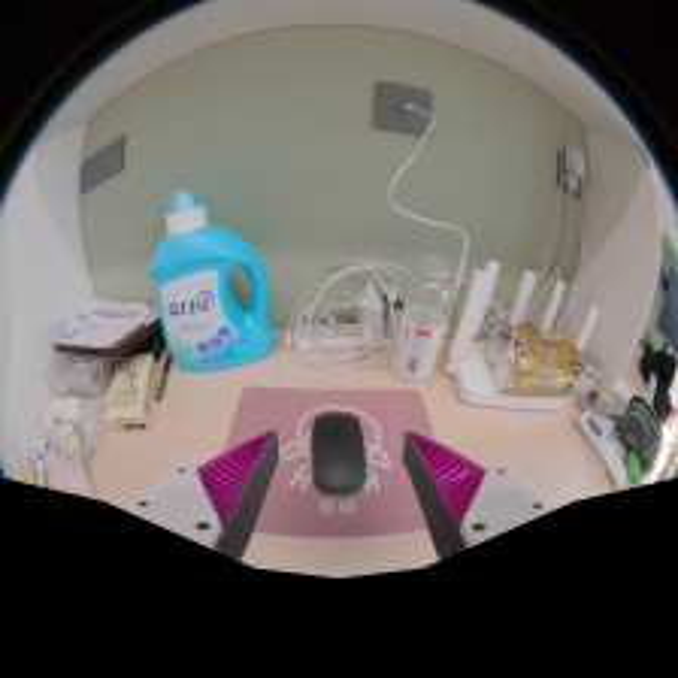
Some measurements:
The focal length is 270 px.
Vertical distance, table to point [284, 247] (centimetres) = 15.5
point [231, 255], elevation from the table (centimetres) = 17.7
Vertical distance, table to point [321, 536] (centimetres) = 0.0
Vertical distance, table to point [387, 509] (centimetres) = 0.0
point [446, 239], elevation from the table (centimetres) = 18.7
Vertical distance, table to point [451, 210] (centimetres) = 24.0
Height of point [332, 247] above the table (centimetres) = 15.6
